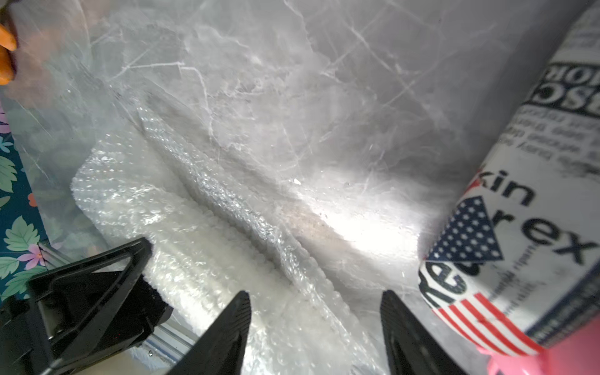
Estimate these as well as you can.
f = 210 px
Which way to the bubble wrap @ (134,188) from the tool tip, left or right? For the bubble wrap @ (134,188), it's left.
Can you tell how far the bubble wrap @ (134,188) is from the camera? The depth is 186mm.
